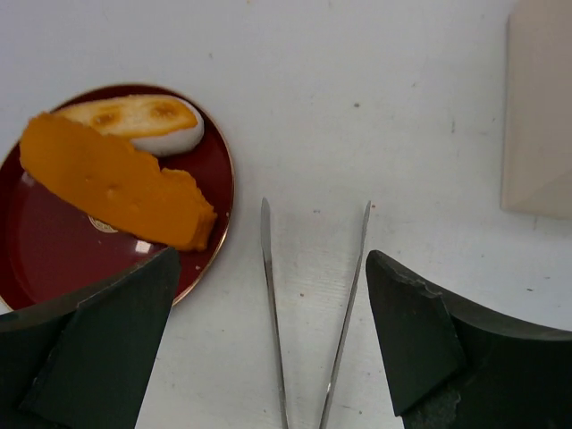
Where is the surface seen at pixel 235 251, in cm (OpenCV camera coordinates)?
(-5.5, 3.5, 38.2)

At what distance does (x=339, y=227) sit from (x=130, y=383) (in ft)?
0.960

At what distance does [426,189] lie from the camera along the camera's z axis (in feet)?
1.237

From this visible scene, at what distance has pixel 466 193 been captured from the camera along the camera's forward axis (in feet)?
1.217

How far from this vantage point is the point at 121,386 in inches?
3.99

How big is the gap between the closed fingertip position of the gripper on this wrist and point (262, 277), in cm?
22.7

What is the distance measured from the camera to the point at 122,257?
1.275 feet

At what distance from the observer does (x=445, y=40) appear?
427mm

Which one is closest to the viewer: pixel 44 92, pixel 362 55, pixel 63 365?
pixel 63 365

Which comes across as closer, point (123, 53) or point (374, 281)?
point (374, 281)

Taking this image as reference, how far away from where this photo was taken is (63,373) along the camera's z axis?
0.075 m

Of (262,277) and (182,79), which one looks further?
(182,79)

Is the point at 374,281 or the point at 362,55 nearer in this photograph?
the point at 374,281

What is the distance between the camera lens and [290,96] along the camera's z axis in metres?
0.429

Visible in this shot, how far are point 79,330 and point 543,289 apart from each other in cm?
39.4

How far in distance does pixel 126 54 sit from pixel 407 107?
382 mm

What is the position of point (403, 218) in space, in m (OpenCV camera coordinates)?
(0.124, -0.001, 0.371)

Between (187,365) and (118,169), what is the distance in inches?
8.28

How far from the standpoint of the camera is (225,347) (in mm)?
355

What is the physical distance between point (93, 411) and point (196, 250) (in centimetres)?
28.6

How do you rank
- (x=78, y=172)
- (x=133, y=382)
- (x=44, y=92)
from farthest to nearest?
(x=44, y=92)
(x=78, y=172)
(x=133, y=382)

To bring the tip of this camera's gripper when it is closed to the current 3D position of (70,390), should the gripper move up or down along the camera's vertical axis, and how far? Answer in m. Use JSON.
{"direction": "down", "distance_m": 0.022}

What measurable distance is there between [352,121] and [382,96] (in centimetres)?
4.8

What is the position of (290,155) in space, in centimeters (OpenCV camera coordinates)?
(0.4, -7.5, 40.7)

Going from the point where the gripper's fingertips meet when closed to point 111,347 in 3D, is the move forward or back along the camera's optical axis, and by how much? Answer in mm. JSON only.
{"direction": "back", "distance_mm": 55}

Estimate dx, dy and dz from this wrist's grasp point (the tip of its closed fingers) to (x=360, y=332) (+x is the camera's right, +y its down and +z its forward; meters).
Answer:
(0.079, 0.094, 0.194)

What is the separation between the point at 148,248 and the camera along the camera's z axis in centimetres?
38.8
